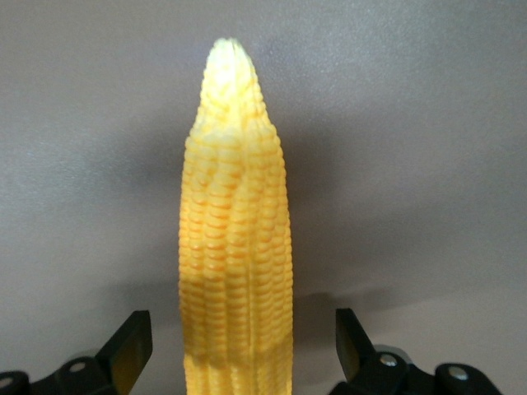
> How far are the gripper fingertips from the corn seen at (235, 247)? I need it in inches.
Around 2.3 in
